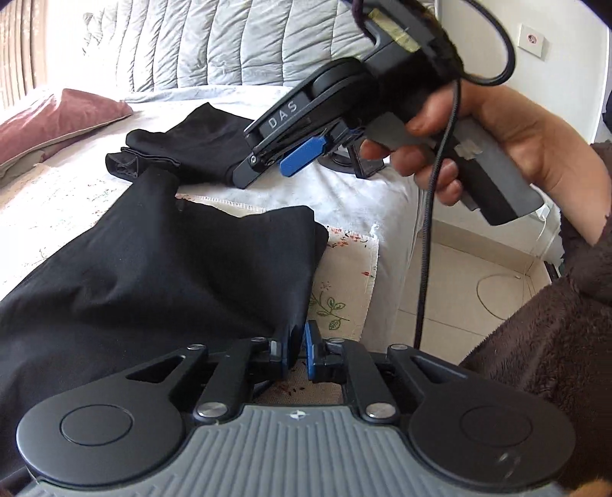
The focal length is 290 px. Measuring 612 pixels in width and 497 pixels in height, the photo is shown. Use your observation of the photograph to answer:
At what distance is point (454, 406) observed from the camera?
0.183 ft

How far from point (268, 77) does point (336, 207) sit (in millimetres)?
633

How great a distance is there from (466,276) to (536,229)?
0.344 m

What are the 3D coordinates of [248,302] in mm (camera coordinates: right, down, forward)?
(-31, 26, 178)

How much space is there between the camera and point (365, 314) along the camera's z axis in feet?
0.636

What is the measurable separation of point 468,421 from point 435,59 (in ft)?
0.494

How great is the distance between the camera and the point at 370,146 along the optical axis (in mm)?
178

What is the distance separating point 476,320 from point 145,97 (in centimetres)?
140.2

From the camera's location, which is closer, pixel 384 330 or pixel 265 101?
pixel 384 330

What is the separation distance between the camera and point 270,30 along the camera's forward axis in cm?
61.2

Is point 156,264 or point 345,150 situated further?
point 345,150

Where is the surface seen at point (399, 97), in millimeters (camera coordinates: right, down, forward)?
(59, -95, 138)

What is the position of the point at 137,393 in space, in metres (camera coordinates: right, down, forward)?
(-0.042, 0.035, 0.060)

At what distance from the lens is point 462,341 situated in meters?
0.696

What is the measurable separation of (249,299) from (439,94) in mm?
169

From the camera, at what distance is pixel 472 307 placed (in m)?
0.787

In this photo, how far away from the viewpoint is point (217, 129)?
0.505 metres

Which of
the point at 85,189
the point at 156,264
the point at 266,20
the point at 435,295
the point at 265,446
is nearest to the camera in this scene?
the point at 265,446

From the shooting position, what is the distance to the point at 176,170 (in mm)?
325

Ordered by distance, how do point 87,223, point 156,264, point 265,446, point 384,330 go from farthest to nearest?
point 87,223 > point 384,330 > point 156,264 > point 265,446

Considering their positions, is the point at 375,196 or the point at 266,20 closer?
the point at 375,196

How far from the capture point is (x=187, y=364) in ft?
0.262

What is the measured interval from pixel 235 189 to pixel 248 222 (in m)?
0.121
